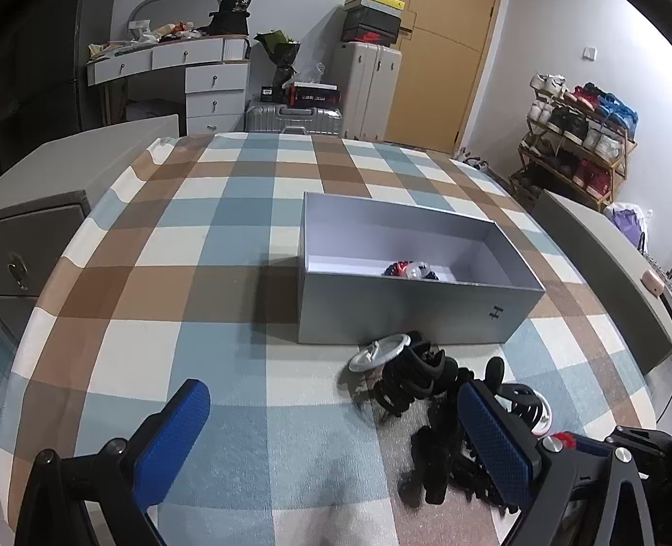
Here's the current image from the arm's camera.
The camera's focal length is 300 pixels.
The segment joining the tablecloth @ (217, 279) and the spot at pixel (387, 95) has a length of 167.0cm.
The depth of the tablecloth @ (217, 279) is 23.1cm.
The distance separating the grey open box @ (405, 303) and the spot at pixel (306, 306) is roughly 6.1cm.
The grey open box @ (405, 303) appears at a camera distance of 17.9cm.
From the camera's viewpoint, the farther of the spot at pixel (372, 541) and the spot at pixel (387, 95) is the spot at pixel (387, 95).
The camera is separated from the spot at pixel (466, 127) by 216.6cm.
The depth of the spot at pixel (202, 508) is 10.5cm.
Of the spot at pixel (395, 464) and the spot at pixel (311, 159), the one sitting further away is the spot at pixel (311, 159).
